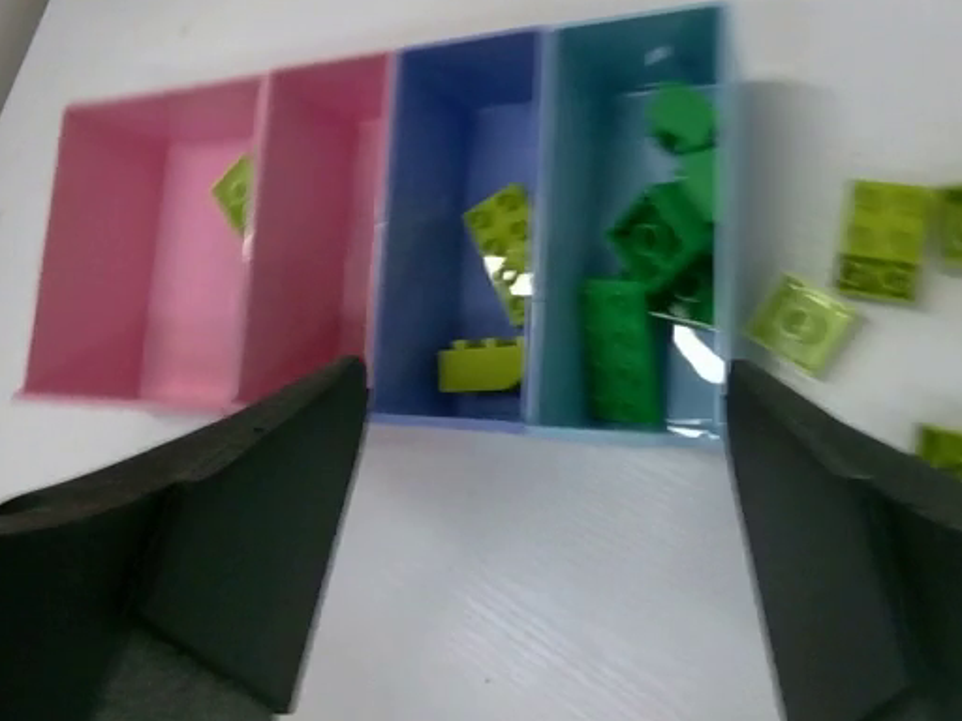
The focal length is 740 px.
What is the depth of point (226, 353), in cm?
42.9
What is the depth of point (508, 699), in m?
0.337
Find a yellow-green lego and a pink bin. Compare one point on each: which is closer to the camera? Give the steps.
Yellow-green lego: at (476, 367), depth ≈ 33.2 cm
Pink bin: at (171, 310), depth ≈ 45.0 cm
Comparison: 33.2 < 45.0
Closer to the camera: yellow-green lego
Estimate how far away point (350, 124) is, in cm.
41.1
